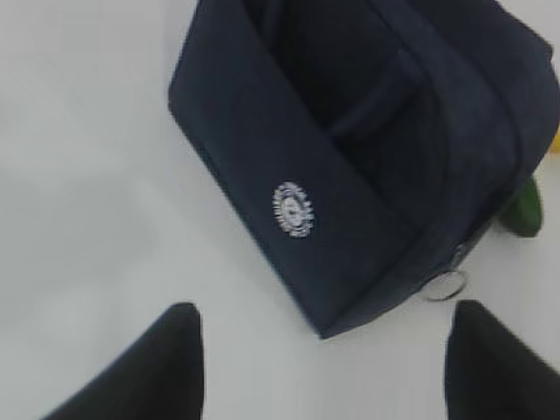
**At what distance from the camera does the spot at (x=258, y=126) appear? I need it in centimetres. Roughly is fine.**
28cm

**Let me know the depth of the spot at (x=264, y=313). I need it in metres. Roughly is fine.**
0.32m

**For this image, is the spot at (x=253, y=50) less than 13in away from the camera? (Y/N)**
Y

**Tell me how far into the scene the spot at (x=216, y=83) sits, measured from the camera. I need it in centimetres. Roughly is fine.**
30cm

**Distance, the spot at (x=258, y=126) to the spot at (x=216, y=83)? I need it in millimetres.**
33mm

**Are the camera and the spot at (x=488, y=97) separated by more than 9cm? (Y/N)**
Y

